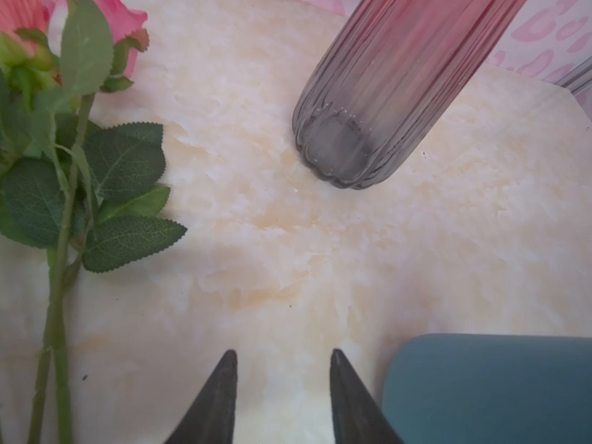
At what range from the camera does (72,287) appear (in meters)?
0.13

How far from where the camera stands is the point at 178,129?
194 mm

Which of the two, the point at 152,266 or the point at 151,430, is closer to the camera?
the point at 151,430

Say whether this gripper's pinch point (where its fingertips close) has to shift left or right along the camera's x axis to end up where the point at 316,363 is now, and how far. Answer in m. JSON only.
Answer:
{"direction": "right", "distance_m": 0.019}

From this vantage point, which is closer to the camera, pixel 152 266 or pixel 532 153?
pixel 152 266

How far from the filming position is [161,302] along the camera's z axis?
145 mm

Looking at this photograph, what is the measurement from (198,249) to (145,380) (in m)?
0.07

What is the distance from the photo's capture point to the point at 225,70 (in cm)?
23.6

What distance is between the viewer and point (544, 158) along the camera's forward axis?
0.38 meters

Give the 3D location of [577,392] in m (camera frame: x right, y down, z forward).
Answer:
(0.094, 0.053, 0.089)

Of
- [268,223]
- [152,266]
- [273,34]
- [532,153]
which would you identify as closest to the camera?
[152,266]

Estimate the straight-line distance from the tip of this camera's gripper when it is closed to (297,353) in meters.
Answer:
0.07

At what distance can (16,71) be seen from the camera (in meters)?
0.14

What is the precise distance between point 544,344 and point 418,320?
9.6 centimetres

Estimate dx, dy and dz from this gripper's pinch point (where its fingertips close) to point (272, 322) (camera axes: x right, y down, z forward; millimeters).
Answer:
(-10, 11, 69)

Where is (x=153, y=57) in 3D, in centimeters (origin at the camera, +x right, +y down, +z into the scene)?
(-12.6, -13.6, 21.3)

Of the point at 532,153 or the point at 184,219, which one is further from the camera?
the point at 532,153

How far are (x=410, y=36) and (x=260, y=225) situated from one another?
0.14 m

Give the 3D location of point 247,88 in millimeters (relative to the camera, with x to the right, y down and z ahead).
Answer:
(-47, -119, 236)

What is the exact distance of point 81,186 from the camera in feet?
0.45

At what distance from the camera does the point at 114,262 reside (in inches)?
4.97

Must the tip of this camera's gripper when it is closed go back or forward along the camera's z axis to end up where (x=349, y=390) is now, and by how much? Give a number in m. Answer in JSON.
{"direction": "back", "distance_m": 0.022}

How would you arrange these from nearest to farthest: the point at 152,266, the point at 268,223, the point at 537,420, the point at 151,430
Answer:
the point at 537,420
the point at 151,430
the point at 152,266
the point at 268,223

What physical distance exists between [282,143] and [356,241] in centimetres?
10.4

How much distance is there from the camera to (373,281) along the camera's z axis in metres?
0.20

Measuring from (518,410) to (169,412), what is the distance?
0.508ft

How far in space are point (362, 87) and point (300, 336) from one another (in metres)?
0.15
